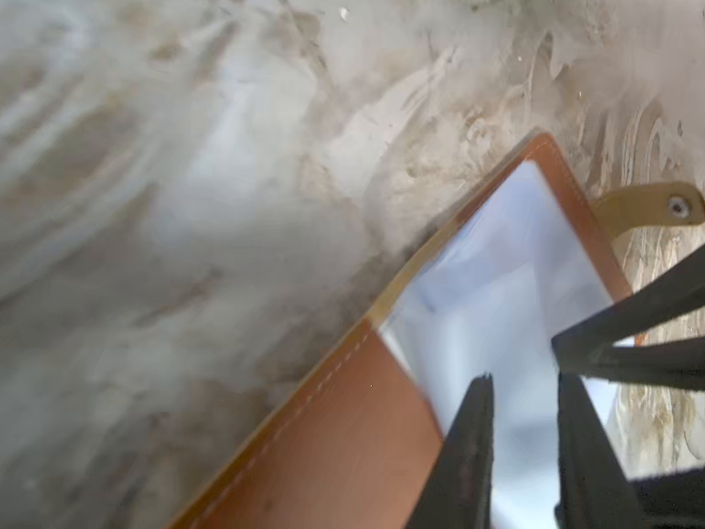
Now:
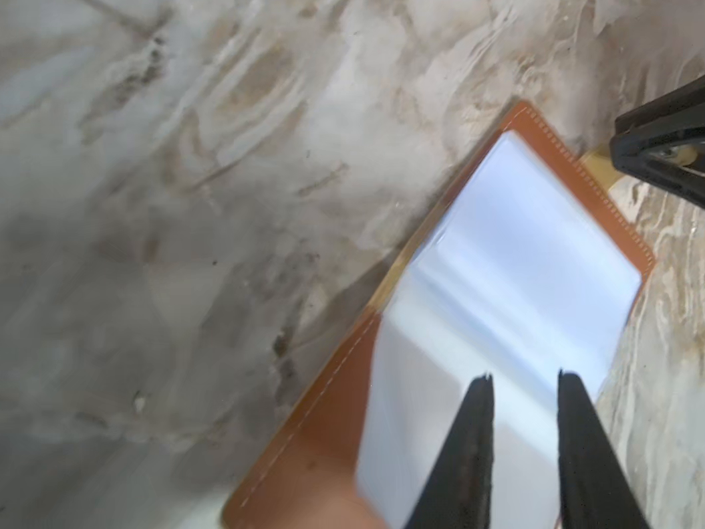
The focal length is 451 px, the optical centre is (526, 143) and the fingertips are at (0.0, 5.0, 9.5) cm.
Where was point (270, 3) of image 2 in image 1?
[102, 38]
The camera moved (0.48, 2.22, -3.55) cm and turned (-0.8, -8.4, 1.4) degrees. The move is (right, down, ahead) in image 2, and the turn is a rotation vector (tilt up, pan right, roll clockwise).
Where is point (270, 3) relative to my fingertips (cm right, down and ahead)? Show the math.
Same point in image 1: (102, 38)
Lens distortion: small
Without the rotation = (102, 38) rotated by (0.8, 8.4, -1.4) degrees = (209, 52)
Shift in x = 209 - 270 = -61 px
Pixels from centre = 209 - 526 = -317 px
Depth = (focal length * move right - pixels from centre * move ahead) / shift = (451 * 0.48 - (-317) * (-3.55)) / (-61) = (216.48 - 1125.35) / (-61) = -908.87 / (-61) = 14.9 cm
Right of the camera ≈ -8.4 cm
Down from the camera ≈ -4.4 cm
Offset = (right, down, depth) - fingertips = (-8.4, -4.4, 14.9) - (0.0, 5.0, 9.5) = (-8.4, -9.4, 5.4) cm
Would the fingertips close on that exact spot? no
